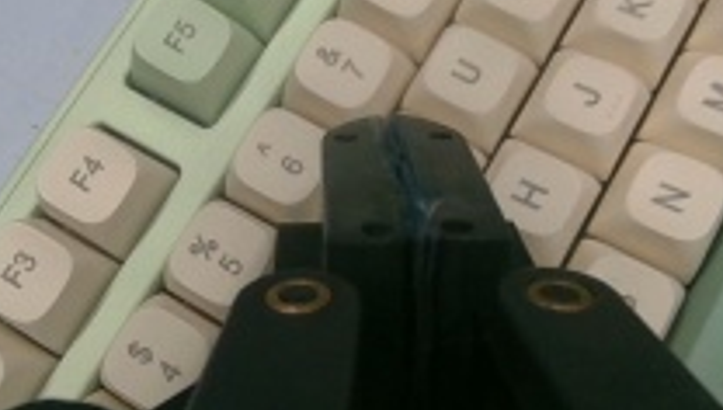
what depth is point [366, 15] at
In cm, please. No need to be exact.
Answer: It's about 13 cm away.
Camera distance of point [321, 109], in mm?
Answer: 126 mm or so.
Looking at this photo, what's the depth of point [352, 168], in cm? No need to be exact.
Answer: About 10 cm.
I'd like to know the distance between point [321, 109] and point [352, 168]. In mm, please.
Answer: Around 31 mm.
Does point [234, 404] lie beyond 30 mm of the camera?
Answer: yep
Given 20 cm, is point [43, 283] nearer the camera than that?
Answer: yep
